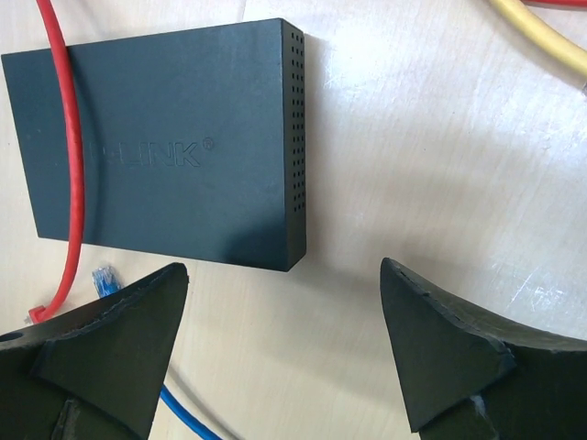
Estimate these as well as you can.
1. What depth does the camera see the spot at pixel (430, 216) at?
0.154 m
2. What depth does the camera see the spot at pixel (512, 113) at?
0.134 m
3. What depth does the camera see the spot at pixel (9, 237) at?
0.264 m
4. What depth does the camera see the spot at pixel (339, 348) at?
0.188 m
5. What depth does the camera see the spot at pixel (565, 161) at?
0.132 m
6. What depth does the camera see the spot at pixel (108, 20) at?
0.186 m
